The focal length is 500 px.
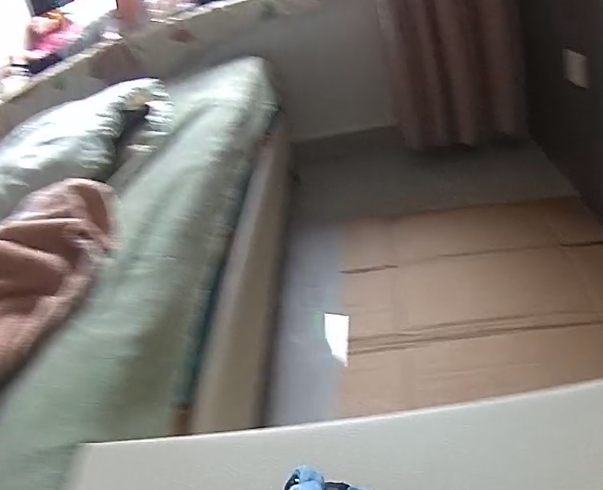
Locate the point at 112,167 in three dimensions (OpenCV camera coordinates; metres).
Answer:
(-0.327, -0.150, 0.832)

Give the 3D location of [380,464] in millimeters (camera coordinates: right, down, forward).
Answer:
(46, 122, 257)

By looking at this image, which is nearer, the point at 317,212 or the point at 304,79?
the point at 317,212

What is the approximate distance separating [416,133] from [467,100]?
205 mm

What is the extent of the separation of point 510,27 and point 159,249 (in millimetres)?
1370

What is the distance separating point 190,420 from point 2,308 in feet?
0.839

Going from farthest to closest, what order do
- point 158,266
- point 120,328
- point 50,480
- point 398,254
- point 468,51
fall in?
1. point 468,51
2. point 398,254
3. point 158,266
4. point 120,328
5. point 50,480

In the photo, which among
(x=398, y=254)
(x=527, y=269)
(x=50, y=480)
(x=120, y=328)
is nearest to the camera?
(x=50, y=480)

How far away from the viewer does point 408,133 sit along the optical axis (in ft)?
5.224

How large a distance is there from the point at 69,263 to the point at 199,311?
0.188 meters

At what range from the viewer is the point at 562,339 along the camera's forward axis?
85.9 cm

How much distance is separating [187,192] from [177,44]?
3.688 feet

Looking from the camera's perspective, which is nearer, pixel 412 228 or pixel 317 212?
pixel 412 228

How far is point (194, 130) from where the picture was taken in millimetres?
952

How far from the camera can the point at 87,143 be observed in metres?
0.794

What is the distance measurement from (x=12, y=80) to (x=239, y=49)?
3.642 feet

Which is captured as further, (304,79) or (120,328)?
(304,79)

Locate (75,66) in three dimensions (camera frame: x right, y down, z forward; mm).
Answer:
(-824, -727, 1665)

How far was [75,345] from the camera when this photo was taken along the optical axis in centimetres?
45.3

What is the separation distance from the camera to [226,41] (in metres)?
1.600

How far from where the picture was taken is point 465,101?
1.492 m

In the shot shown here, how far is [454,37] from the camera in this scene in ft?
4.532

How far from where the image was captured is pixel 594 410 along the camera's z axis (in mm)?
245
